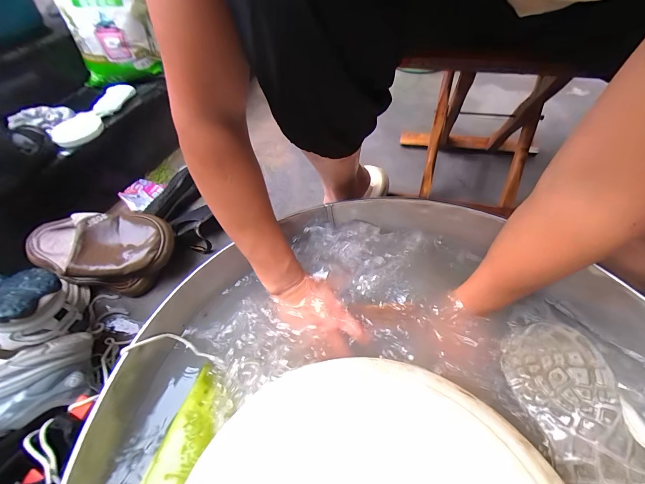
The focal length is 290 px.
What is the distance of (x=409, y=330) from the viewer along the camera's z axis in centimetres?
36.7

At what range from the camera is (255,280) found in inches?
17.55

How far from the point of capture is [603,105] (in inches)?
7.67

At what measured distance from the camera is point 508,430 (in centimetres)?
25.7

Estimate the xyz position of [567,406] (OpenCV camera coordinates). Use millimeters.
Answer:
(244, 164, 289)

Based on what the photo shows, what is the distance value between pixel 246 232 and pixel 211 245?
13.71 inches

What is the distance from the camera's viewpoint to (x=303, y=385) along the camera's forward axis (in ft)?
1.057

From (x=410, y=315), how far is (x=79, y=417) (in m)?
0.446

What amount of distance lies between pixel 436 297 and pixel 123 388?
0.396 m

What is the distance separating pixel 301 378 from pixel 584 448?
274 millimetres

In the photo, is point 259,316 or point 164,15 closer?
point 164,15

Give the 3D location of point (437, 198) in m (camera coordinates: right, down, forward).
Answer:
(0.280, -0.105, 0.711)

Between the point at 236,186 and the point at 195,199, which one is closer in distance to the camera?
the point at 236,186

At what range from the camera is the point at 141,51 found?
2.581ft

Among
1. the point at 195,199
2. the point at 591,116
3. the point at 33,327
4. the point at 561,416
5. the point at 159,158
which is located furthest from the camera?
the point at 159,158

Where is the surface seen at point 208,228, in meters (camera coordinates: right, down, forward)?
(-0.252, -0.028, 0.645)

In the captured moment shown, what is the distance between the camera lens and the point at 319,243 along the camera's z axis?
0.446m

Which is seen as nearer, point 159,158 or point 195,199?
point 195,199

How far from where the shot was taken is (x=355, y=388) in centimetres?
31.7

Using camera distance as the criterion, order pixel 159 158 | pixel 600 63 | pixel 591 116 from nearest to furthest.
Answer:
pixel 591 116 < pixel 600 63 < pixel 159 158

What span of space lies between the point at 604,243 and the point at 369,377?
0.241 m

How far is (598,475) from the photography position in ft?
0.832

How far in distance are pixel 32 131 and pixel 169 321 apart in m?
0.625
